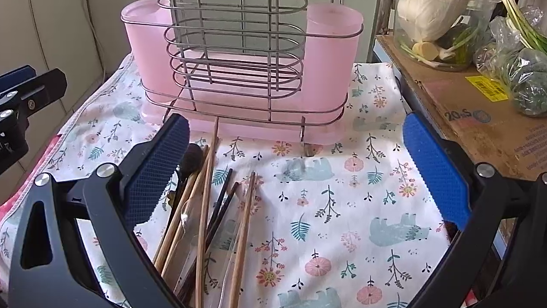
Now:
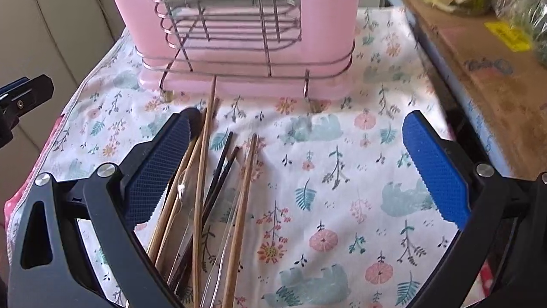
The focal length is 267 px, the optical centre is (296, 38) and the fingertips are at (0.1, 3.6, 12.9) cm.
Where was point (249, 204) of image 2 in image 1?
[248, 234]
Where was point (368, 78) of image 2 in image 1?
[356, 126]
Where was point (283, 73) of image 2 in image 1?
[282, 119]
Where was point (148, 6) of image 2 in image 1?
[160, 45]
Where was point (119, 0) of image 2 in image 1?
[132, 36]
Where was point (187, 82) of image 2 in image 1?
[190, 120]
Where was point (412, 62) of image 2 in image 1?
[398, 113]
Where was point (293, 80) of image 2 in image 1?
[291, 125]
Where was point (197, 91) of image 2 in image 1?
[199, 129]
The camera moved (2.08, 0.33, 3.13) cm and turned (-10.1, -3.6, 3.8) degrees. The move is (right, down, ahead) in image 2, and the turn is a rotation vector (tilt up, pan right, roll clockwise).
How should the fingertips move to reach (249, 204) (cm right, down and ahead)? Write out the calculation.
Same point in image 1: (248, 234)
Lens distortion: too large to triangulate
Estimated depth ≈ 20.1 cm
Right of the camera ≈ -4.2 cm
Down from the camera ≈ 14.7 cm
Offset = (right, down, depth) − fingertips = (-4.2, 14.7, 20.1) − (0.1, 3.6, 12.9) = (-4.3, 11.1, 7.2) cm
Would closing now pinch that exact spot? no
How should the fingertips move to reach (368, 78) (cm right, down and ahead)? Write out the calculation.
Same point in image 1: (356, 126)
Lens distortion: small
With the camera's turn undone = (356, 126) rotated by (10.1, 3.6, -3.8) degrees = (375, 73)
Shift in x = 375 − 368 = 7 px, too small to triangulate
Estimated depth ≈ 31.8 cm
Right of the camera ≈ 8.8 cm
Down from the camera ≈ 4.9 cm
Offset = (right, down, depth) − fingertips = (8.8, 4.9, 31.8) − (0.1, 3.6, 12.9) = (8.7, 1.3, 18.9) cm
Would closing now pinch that exact spot? no
